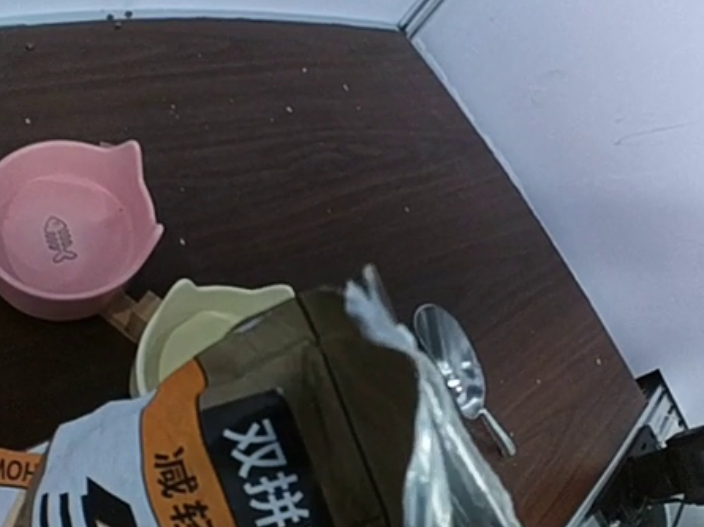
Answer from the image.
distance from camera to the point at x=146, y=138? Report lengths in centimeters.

About 45.4 cm.

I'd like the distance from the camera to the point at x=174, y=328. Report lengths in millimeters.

About 345 mm.

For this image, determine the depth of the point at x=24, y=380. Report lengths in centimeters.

About 30.2 cm.

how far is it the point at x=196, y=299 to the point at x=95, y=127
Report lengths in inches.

About 8.2 in.

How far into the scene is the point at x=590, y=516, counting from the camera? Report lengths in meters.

About 0.501 m.

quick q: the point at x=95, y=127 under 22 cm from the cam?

Nope.

